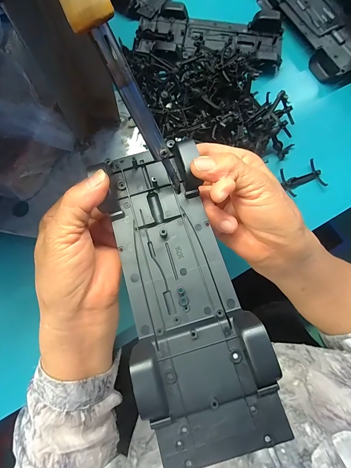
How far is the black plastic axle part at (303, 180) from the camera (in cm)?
30.9
